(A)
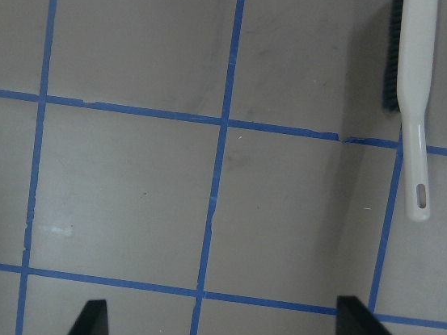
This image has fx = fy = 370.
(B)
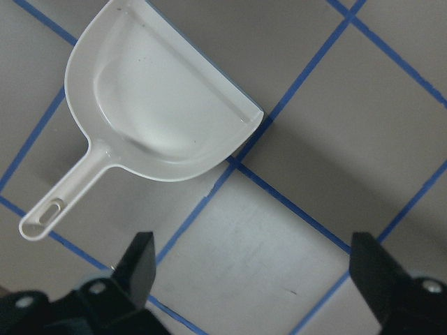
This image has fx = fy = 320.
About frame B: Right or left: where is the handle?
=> left
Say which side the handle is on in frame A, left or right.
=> right
